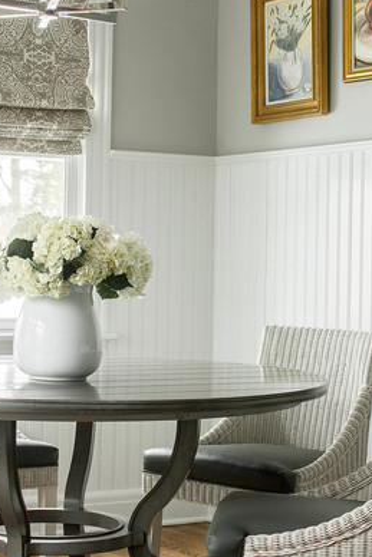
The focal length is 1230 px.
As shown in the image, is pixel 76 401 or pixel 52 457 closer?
pixel 76 401

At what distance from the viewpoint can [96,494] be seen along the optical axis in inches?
199

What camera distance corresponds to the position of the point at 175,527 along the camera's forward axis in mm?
5132

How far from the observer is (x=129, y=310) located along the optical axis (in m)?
5.15

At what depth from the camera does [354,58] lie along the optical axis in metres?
4.60

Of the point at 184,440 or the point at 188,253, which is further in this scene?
the point at 188,253

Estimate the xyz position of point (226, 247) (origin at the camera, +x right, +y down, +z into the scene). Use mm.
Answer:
(173, -133, 5290)

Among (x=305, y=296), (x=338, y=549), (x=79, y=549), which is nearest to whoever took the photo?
(x=338, y=549)

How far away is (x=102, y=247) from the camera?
321 centimetres

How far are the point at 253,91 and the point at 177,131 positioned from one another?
39 cm

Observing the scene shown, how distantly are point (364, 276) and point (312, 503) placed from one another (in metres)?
1.70

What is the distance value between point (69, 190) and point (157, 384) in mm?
2016

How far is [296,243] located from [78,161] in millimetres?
952

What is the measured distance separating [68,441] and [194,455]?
5.85 ft

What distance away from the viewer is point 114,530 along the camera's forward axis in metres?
3.41

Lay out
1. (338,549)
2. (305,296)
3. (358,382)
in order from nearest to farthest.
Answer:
(338,549)
(358,382)
(305,296)

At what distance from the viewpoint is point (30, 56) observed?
4820mm

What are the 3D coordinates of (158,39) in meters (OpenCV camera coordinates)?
(-0.12, -1.01, 5.19)

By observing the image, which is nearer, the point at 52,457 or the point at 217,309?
the point at 52,457

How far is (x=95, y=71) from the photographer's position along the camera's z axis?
5022mm

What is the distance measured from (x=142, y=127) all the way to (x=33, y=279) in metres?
2.13

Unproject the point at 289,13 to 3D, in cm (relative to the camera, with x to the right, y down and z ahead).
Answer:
(41, -105, 489)

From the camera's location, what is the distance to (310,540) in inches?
105
